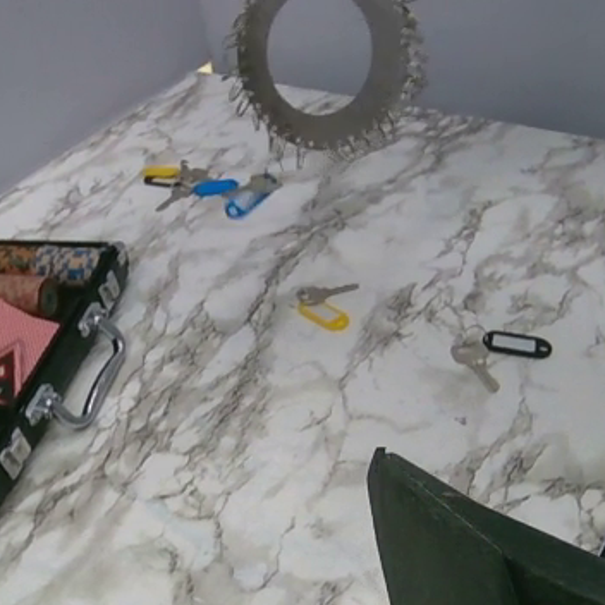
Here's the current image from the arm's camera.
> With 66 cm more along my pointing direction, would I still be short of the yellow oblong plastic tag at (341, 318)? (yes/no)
no
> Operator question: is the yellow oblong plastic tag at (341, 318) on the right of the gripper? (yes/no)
yes
